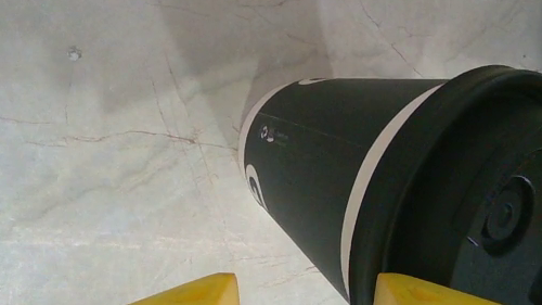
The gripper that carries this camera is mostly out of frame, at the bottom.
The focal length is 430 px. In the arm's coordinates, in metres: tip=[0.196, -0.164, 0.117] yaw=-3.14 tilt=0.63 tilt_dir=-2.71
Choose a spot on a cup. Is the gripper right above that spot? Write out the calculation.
Cup: at (321, 167)
Going straight down, the gripper lands at: (169, 179)
Error right in the picture: about 0.022 m
Error up in the picture: about 0.019 m
Picture right, in the arm's axes = (cos(yaw), sin(yaw)) = (cos(-3.14), sin(-3.14)) = (-1.000, -0.002)
Picture up, in the arm's axes = (-sin(yaw), cos(yaw)) = (0.002, -1.000)
Move = error right * picture right + error up * picture up = 0.022 * (-1.000, -0.002) + 0.019 * (0.002, -1.000) = (-0.022, -0.019) m
New position = tip + move = (0.196, -0.164) + (-0.022, -0.019) = (0.174, -0.183) m
Distance to move = sqrt((-0.022)^2 + (-0.019)^2) = 0.029 m
Lined up (within 0.02 m)? 0.029 >= 0.02, so no
